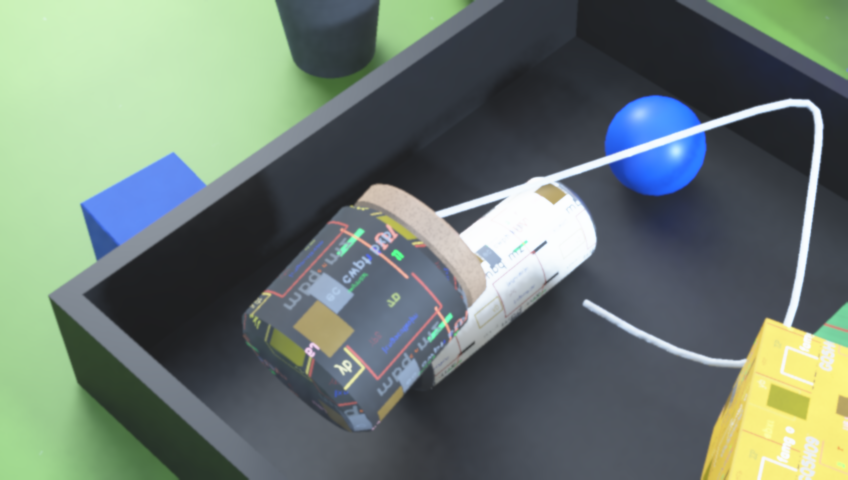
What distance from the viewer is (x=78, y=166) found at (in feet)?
3.07

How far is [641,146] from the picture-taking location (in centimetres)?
83.4

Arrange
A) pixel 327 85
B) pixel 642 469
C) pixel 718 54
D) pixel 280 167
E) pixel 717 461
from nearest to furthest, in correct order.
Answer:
pixel 717 461
pixel 642 469
pixel 280 167
pixel 718 54
pixel 327 85

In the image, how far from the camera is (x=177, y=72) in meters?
0.99

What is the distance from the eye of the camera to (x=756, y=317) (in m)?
0.84

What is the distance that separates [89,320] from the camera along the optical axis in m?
0.76

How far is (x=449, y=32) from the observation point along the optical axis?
893 millimetres

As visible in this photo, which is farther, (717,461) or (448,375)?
(448,375)

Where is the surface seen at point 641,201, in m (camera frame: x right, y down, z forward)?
(0.126, -0.022, 0.900)

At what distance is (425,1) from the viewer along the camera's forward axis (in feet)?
3.37

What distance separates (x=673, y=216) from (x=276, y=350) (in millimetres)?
290

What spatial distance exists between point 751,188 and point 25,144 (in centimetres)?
43.8

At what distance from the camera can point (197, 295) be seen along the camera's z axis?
84.5 cm

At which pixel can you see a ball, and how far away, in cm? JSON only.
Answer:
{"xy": [660, 160], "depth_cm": 86.2}

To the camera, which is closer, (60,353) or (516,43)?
(60,353)

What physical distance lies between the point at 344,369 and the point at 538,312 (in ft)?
0.61

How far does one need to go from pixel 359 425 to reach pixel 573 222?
18.5 centimetres

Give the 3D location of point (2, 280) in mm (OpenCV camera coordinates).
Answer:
(-239, 23, 878)
